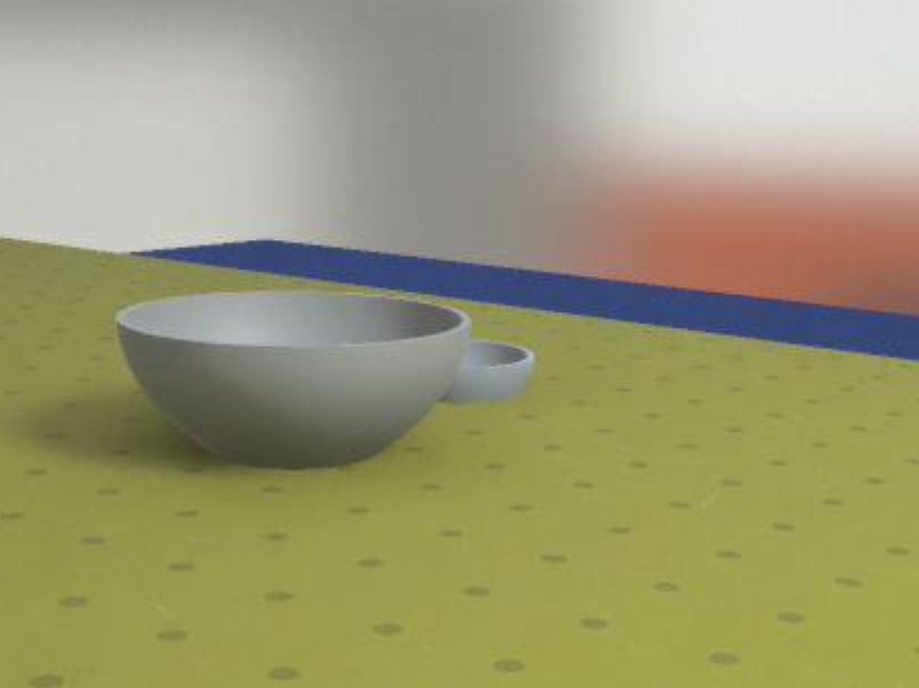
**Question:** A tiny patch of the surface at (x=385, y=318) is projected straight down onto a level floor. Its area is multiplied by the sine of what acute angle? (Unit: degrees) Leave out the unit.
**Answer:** 11

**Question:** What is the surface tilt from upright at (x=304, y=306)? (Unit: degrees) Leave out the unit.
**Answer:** 8

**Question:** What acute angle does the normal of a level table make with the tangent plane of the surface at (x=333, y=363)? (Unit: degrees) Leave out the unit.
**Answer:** 8

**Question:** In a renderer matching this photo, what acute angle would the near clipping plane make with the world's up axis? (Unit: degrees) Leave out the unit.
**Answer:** 10

